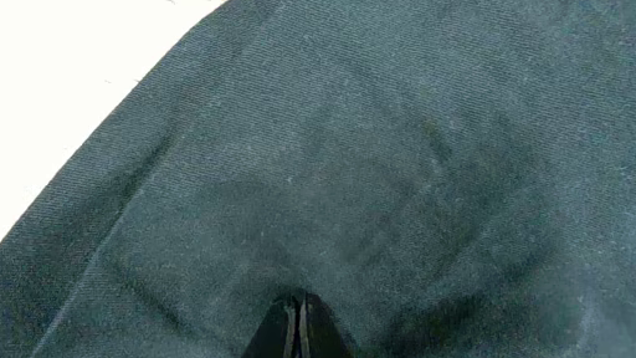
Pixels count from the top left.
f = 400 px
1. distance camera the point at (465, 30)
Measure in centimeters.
11.3
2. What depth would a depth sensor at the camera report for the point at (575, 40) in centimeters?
12.0
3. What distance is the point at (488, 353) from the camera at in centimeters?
11.6
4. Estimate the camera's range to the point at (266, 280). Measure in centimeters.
10.5
